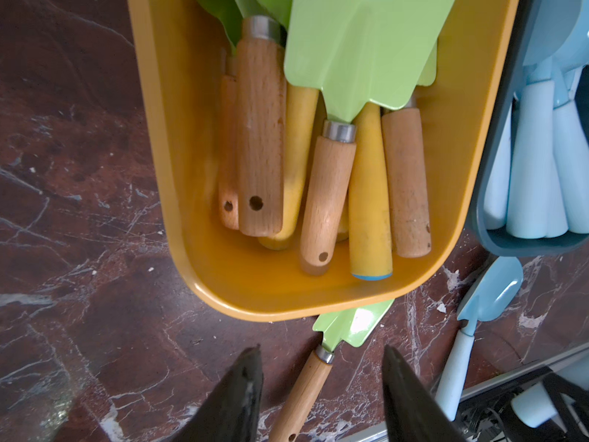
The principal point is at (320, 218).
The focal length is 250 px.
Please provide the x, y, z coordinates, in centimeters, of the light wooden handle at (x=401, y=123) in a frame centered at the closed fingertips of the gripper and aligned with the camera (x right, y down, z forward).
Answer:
[4.5, -10.1, 4.4]
